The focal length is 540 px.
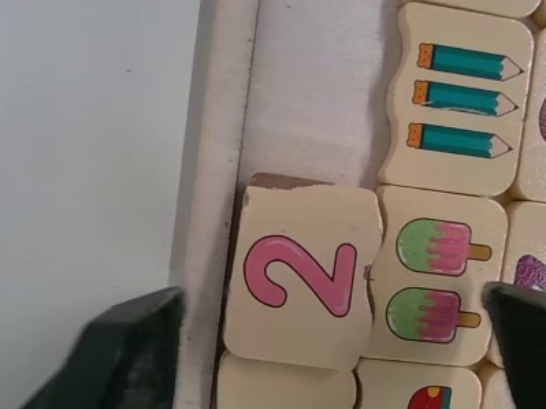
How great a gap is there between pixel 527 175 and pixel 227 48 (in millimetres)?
66

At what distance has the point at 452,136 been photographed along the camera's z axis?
0.354ft

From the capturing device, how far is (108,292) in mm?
108

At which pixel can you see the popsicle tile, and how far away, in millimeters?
(434,281), 108 millimeters

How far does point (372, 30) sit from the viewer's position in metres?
0.109

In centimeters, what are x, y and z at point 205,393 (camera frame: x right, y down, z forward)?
(-1.4, 3.9, 10.8)

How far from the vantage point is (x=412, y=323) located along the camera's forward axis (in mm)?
108

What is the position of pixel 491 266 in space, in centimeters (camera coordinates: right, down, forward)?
(4.5, 1.3, 10.9)

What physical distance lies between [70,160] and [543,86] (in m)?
0.096

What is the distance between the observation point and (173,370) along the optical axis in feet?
0.320

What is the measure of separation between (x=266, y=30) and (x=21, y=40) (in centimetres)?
4.7

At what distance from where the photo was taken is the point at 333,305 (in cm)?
10.2

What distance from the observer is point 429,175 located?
108 mm

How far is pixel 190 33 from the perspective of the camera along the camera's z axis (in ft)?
0.356

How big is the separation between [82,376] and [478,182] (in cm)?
8.2
